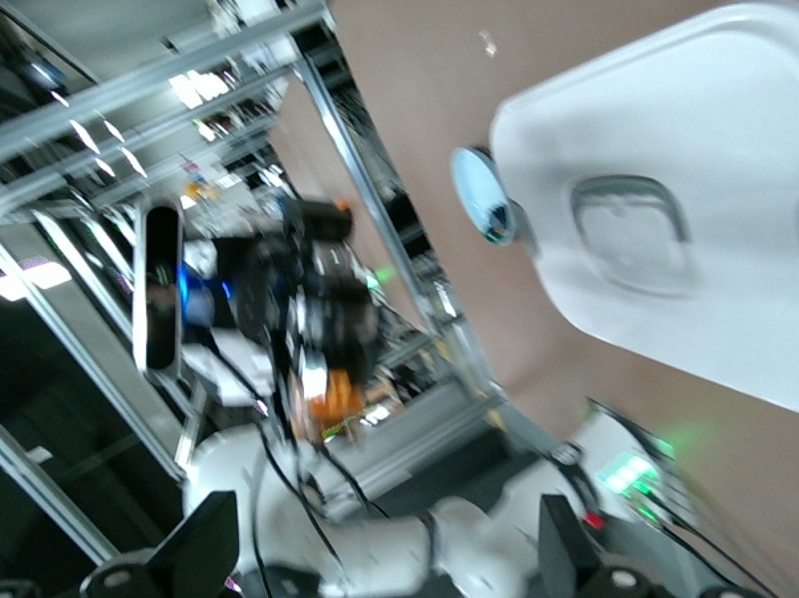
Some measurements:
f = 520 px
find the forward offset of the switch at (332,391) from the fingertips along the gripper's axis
Along the tool axis, the switch at (332,391) sits beyond the tool tip by 0.15 m.
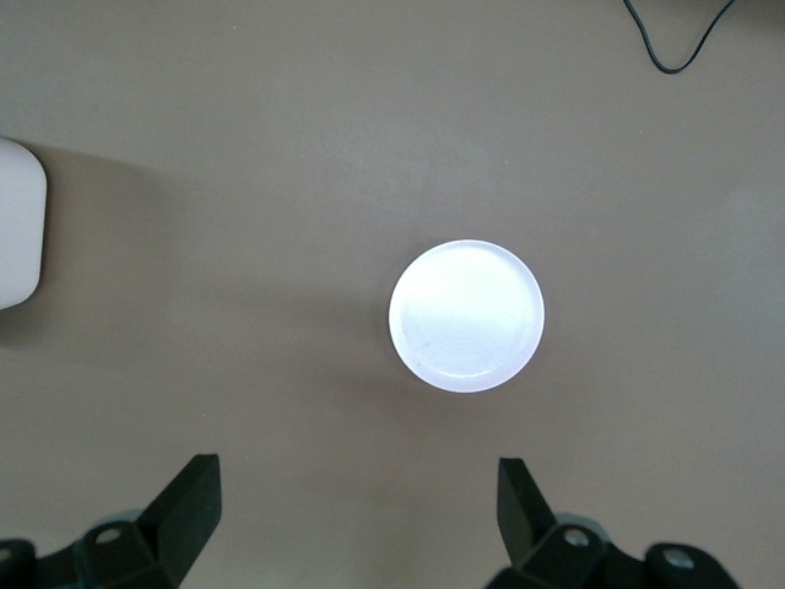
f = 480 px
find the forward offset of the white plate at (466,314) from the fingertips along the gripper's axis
Along the tool axis, the white plate at (466,314) sits beyond the tool tip by 0.41 m.
